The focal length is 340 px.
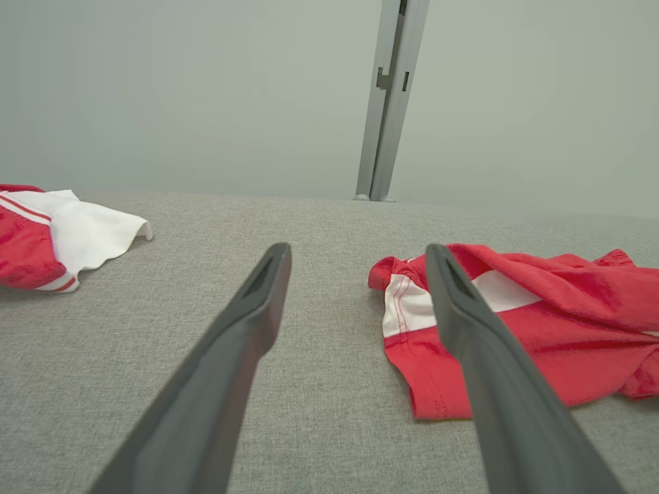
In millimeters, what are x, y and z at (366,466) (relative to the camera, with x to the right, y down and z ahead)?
(20, 114, 175)

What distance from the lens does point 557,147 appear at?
28.92 inches

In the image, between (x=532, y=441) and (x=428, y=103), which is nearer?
(x=532, y=441)

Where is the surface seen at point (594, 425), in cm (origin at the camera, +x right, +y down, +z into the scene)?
(16.6, 11.3, 19.8)

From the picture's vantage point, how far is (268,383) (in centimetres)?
20.7

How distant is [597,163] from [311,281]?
0.86m

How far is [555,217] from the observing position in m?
0.46

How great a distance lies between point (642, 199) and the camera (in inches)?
33.36

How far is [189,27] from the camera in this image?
1.780 feet

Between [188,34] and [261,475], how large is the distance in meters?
0.63

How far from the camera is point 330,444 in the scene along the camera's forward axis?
182 millimetres

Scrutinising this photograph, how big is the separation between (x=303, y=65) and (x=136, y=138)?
0.34m

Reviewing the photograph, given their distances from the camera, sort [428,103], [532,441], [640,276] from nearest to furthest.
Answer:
[532,441] → [640,276] → [428,103]

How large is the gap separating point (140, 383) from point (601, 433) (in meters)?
0.28

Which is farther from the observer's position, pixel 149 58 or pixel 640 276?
pixel 149 58

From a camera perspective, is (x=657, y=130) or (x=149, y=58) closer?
(x=149, y=58)

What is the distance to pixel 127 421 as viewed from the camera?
0.18m

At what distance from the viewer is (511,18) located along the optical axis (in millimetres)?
577

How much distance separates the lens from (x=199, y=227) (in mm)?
341

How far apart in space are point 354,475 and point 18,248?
267 mm

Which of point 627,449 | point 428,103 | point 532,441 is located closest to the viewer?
point 532,441

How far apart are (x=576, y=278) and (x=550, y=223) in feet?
0.82

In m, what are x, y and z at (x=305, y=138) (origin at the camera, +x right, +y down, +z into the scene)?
(-0.047, -0.216, 0.667)
